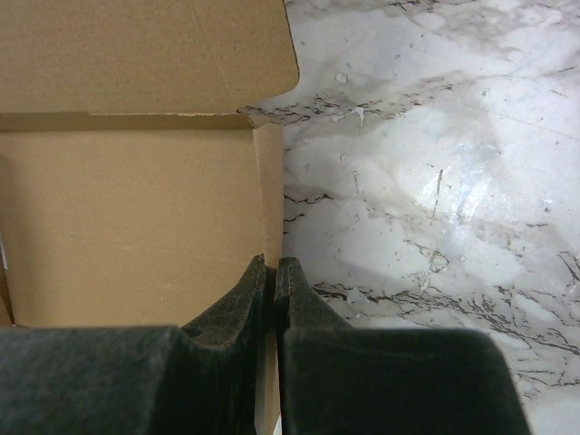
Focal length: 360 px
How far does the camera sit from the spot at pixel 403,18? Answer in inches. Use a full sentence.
From where the picture was taken, the spot at pixel 403,18 is about 7 in away.

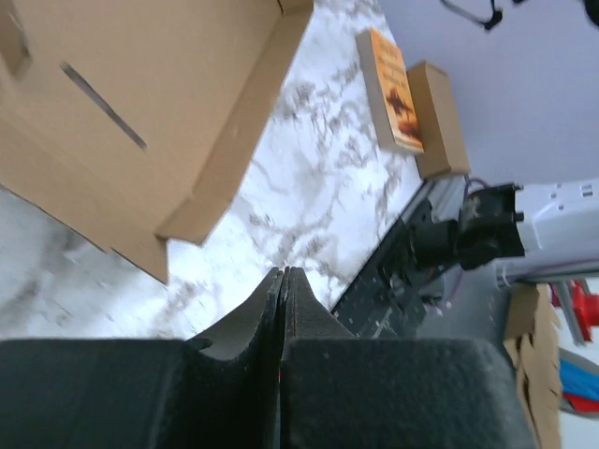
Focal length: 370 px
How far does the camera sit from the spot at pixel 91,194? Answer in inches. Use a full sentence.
From where the picture was taken, the spot at pixel 91,194 is about 6 in away.

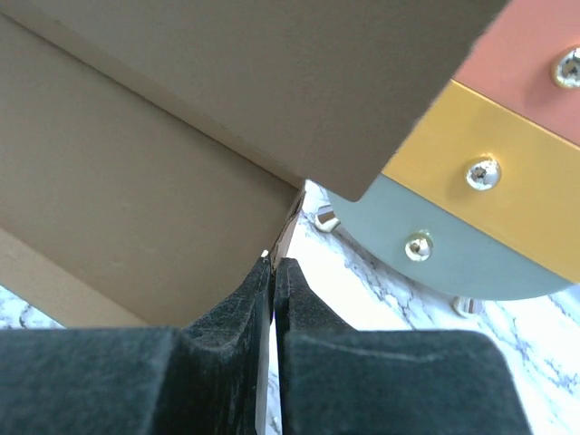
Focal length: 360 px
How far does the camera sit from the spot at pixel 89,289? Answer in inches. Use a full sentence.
From where the picture was taken, the spot at pixel 89,289 is about 7 in away.

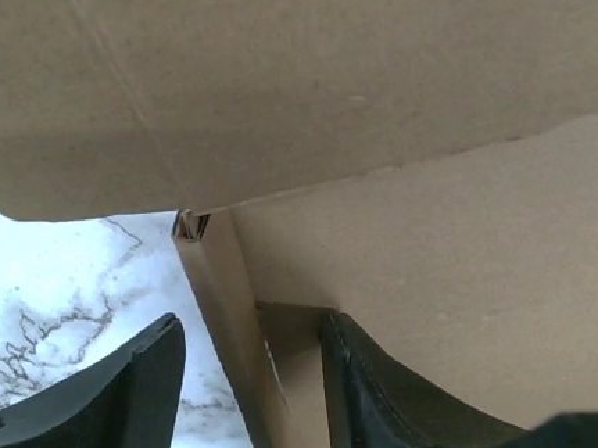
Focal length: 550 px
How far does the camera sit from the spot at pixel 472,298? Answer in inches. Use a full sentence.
From where the picture was taken, the spot at pixel 472,298 is about 6 in away.

